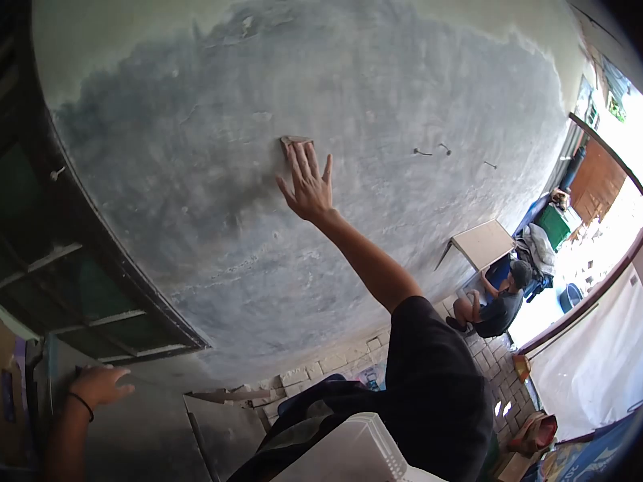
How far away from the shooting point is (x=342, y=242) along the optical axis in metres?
0.485

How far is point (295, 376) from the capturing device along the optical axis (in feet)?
5.592

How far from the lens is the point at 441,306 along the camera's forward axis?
2140 millimetres

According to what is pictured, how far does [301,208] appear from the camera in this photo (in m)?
0.508

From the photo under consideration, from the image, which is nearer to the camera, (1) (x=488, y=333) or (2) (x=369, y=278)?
(2) (x=369, y=278)

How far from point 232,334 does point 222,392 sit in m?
0.873

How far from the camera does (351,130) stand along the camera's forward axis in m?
0.507

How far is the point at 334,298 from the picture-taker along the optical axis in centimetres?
108.7

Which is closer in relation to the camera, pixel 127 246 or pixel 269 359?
pixel 127 246

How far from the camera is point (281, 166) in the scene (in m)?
0.511

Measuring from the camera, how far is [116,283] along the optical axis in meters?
0.535

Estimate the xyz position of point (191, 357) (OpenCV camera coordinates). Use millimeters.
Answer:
(-652, 604, 1034)

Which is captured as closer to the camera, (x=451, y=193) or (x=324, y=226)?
(x=324, y=226)

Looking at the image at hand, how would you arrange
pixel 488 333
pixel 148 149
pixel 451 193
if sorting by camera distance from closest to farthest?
pixel 148 149 → pixel 451 193 → pixel 488 333

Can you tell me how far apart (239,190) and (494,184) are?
1160 millimetres

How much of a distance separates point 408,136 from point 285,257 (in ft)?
1.626

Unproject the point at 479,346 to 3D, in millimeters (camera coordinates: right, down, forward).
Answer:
(1553, 999, 1862)

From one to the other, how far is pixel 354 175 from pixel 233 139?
0.313 meters

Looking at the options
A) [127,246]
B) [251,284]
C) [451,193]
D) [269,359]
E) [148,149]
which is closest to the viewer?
[148,149]

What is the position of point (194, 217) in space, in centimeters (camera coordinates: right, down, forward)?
(-28.8, -5.5, 50.7)

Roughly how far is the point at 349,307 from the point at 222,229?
33.96 inches

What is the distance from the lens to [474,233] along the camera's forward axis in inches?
48.03

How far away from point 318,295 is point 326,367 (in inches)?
43.81
